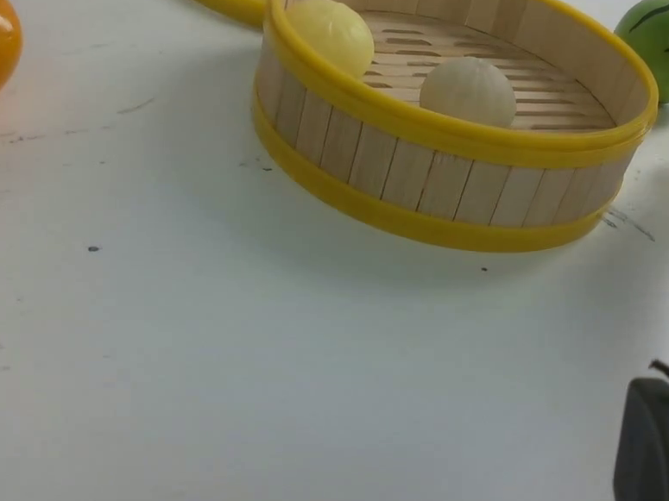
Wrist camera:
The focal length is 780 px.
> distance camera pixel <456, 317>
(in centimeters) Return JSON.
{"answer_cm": 34.7}
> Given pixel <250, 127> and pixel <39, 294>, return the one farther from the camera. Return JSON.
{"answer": "pixel <250, 127>"}
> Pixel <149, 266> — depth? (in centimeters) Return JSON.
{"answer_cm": 33.5}
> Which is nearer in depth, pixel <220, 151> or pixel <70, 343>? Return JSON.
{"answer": "pixel <70, 343>"}
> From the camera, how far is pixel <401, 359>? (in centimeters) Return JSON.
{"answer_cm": 32.2}
